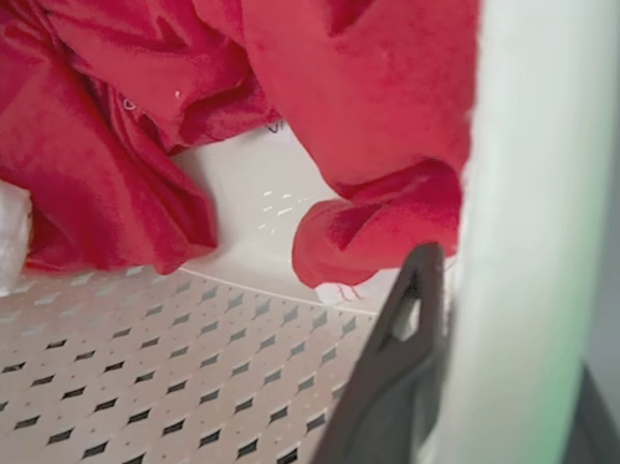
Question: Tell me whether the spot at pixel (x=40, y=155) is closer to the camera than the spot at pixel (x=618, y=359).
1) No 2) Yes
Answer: 2

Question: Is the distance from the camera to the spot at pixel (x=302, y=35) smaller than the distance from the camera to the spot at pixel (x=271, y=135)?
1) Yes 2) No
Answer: 1

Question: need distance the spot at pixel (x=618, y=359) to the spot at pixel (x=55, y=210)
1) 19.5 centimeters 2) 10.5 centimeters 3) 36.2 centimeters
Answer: 3

